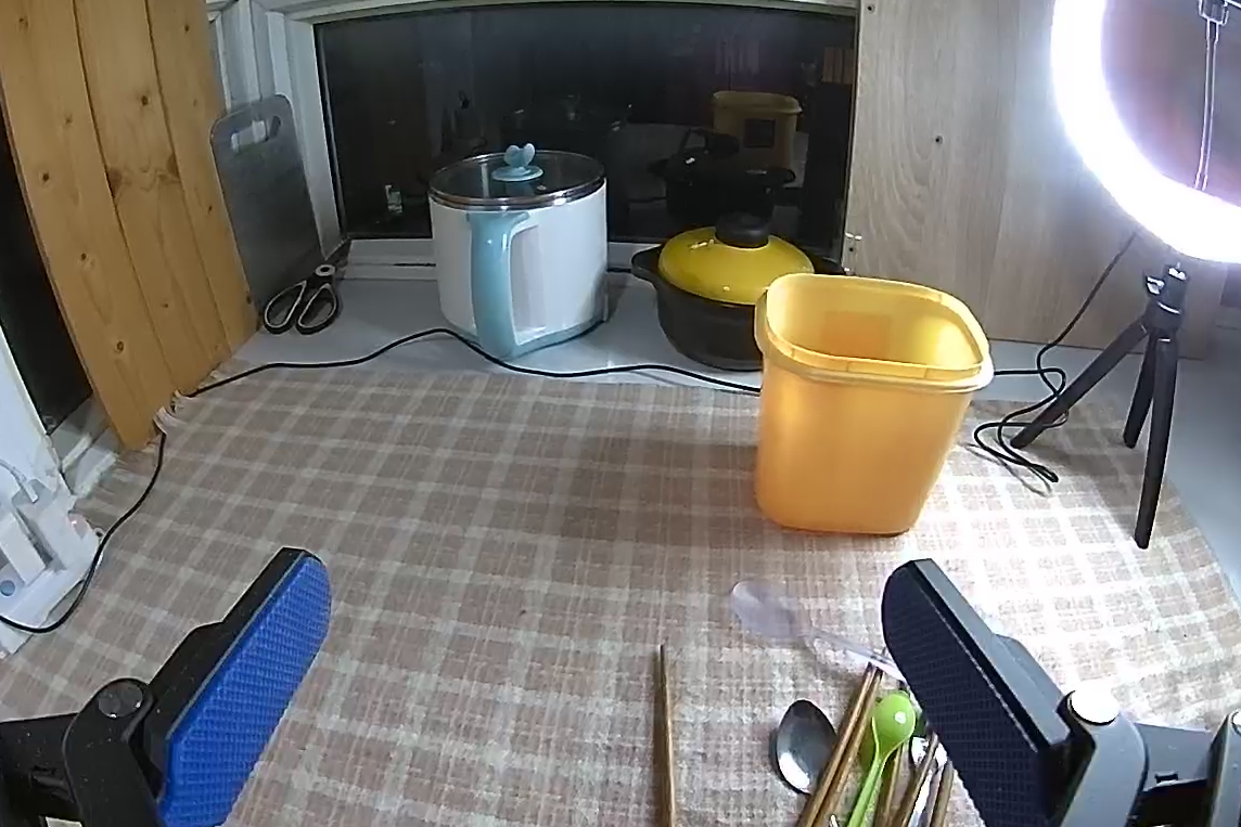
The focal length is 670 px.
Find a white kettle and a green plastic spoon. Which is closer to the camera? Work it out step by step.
White kettle: pixel (523, 250), depth ≈ 55.4 cm
Green plastic spoon: pixel (859, 813), depth ≈ 25.0 cm
Comparison: 25.0 < 55.4
Closer: green plastic spoon
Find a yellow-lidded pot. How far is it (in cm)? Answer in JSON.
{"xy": [731, 279], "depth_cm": 54.7}
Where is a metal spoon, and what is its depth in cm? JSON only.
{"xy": [802, 741], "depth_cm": 29.2}
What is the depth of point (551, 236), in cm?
56.2
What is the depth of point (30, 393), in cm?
40.8
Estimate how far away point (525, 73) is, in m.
0.683
